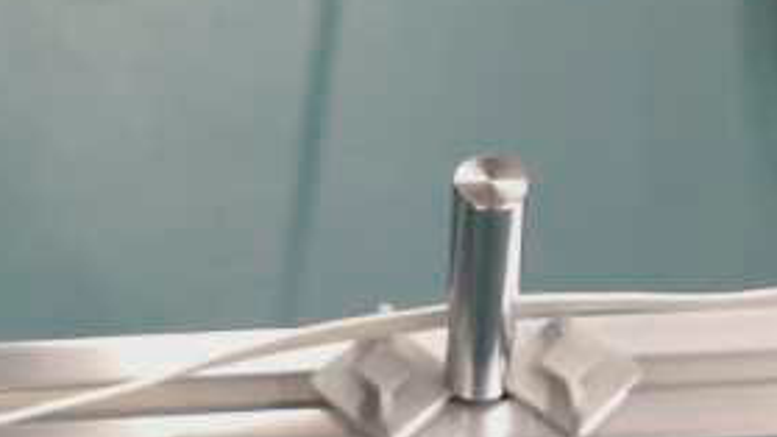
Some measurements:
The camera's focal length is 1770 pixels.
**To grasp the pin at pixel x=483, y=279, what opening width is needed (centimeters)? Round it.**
about 1 cm

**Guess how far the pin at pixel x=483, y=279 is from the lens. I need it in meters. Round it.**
about 0.29 m

